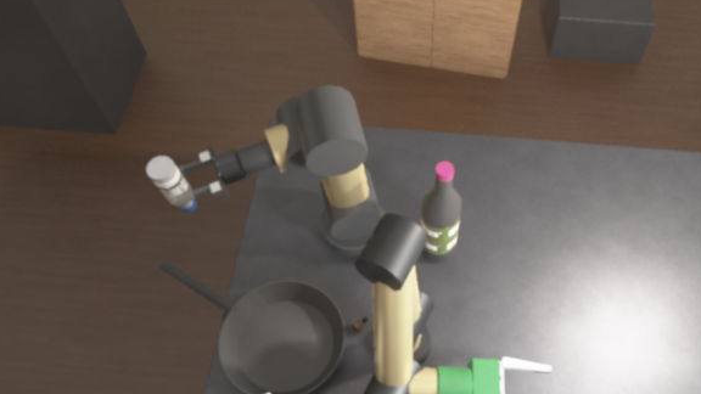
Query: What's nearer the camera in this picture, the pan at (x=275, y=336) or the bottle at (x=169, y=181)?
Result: The bottle
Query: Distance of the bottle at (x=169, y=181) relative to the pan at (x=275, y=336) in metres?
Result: 0.39m
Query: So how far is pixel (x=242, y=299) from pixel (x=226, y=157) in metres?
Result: 0.31m
